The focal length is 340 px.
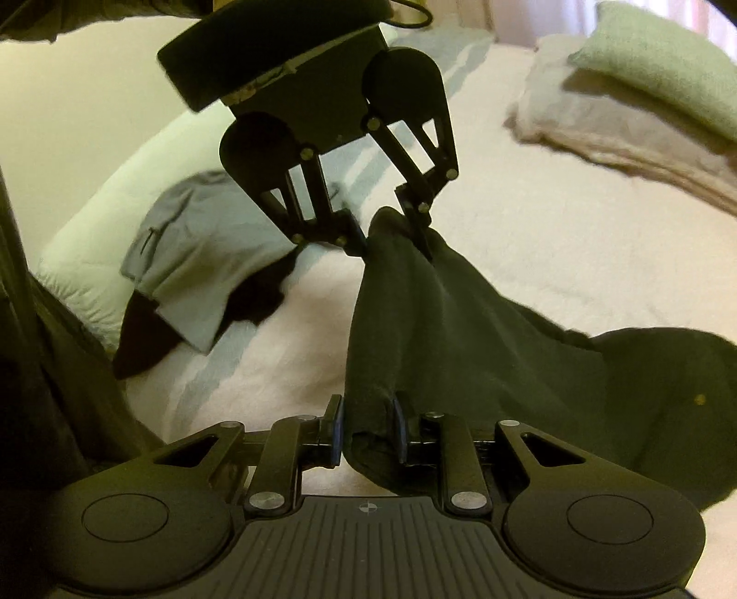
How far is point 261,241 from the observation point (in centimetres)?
59.7

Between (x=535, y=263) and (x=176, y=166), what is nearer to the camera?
(x=535, y=263)

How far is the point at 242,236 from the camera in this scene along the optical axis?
612 mm

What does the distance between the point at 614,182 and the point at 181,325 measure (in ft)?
2.72

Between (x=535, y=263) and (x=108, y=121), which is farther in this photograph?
(x=108, y=121)

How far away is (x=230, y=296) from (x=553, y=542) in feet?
2.00

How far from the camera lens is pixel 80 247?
0.60 meters

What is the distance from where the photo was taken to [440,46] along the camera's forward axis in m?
0.98

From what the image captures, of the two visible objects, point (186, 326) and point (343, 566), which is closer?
point (343, 566)

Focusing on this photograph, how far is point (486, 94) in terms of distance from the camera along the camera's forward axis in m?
0.72

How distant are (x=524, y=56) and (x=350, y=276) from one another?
3.345 ft

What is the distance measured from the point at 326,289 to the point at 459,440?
46.0cm

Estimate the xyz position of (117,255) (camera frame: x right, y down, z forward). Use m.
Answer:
(-0.560, -0.155, 0.661)

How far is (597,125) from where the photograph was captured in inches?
18.01

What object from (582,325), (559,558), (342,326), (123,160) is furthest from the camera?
(123,160)

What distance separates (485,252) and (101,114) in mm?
888

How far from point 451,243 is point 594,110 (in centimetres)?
41.3

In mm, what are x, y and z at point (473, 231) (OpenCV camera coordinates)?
(176, -140, 509)

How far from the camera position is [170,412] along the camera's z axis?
504mm

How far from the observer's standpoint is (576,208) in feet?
1.56

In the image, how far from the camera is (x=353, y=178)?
651 mm

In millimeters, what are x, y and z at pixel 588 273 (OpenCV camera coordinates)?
(323, -69, 413)

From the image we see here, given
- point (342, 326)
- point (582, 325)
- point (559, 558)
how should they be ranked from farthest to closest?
point (342, 326), point (582, 325), point (559, 558)
